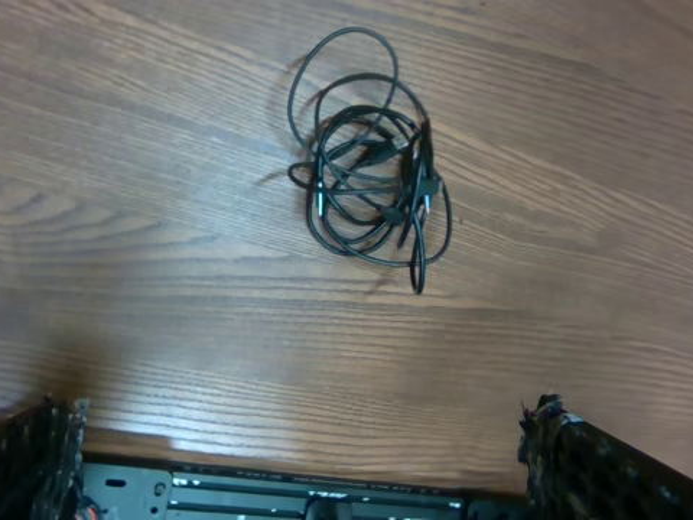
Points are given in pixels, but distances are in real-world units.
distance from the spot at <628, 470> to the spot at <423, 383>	43.2 cm.
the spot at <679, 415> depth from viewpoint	63.0 cm.
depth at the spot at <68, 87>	35.5 cm.
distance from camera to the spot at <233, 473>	41.5 cm.
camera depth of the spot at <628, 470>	7.3 cm.
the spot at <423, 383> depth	49.3 cm.
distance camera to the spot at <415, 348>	48.6 cm.
